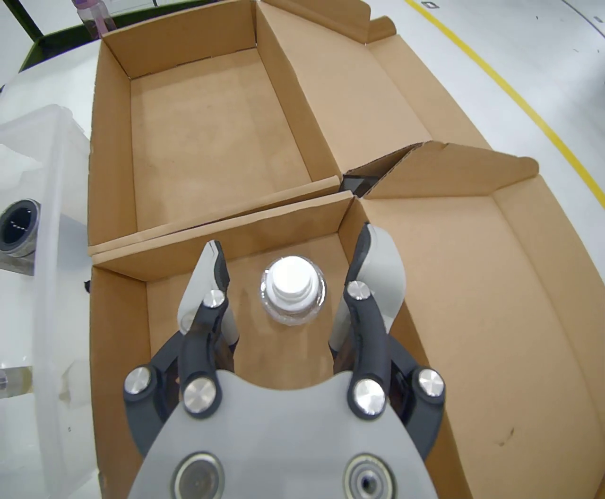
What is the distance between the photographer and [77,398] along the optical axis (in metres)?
0.129

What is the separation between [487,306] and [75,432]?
0.301m

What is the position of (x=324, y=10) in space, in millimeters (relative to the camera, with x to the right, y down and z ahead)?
(45, -351, 324)

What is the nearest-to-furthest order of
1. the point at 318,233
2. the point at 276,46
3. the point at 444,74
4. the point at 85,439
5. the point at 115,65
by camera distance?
1. the point at 85,439
2. the point at 318,233
3. the point at 276,46
4. the point at 115,65
5. the point at 444,74

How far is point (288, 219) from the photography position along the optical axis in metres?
0.187

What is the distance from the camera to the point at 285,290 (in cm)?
8.5

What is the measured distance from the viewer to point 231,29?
315mm

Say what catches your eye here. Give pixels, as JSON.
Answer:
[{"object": "clear plastic bin", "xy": [51, 235]}, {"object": "black ring bearing", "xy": [18, 228]}]

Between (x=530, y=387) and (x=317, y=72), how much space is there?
36.0 centimetres

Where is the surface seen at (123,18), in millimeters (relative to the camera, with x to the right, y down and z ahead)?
(-571, -734, 670)

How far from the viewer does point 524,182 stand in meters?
0.247

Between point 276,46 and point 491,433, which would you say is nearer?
point 491,433

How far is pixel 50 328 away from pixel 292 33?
1.238ft

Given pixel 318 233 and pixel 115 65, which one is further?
pixel 115 65

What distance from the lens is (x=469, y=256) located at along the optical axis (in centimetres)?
19.5

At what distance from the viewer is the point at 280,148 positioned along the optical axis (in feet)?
0.916

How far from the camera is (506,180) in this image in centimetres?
24.1

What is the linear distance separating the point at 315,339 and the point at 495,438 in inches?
5.64
